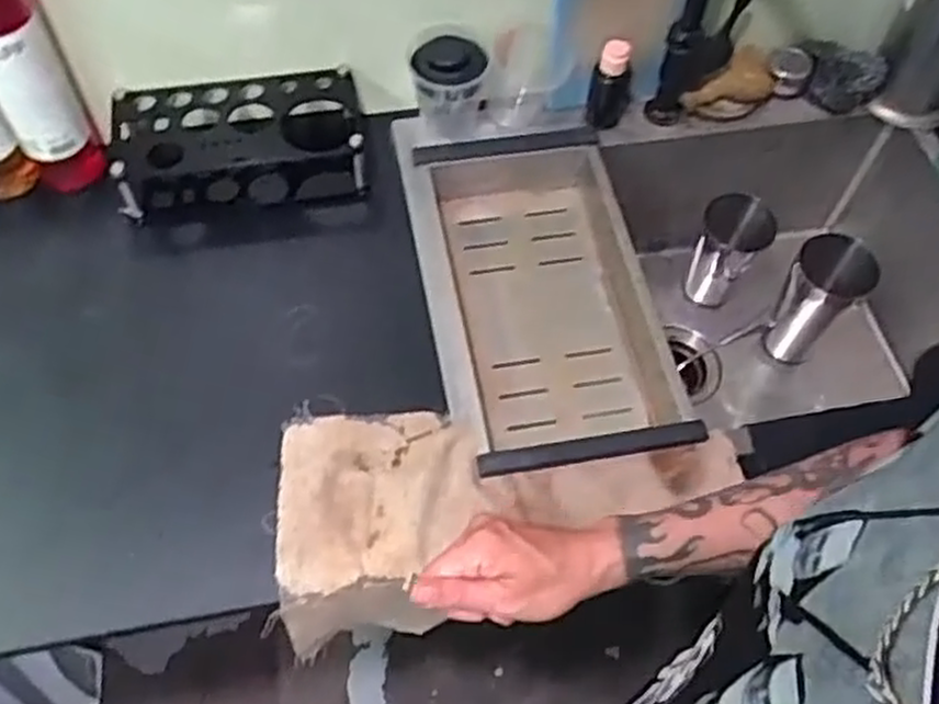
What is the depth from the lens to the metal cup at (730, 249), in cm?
104.3
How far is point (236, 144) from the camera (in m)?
0.834
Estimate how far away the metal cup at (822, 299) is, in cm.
99.0
